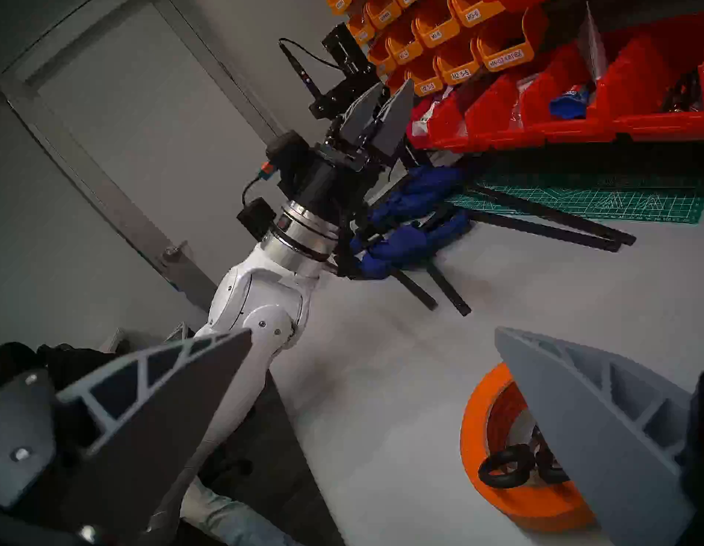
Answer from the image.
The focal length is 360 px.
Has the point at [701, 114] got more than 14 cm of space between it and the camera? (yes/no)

Yes

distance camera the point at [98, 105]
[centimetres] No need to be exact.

It's roughly 184 cm from the lens.

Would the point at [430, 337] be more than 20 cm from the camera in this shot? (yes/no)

Yes

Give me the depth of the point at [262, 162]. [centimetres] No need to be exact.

Somewhere near 226 cm.

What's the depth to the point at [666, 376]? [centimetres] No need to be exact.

23 cm.

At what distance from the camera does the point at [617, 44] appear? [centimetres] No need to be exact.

Its depth is about 35 cm.

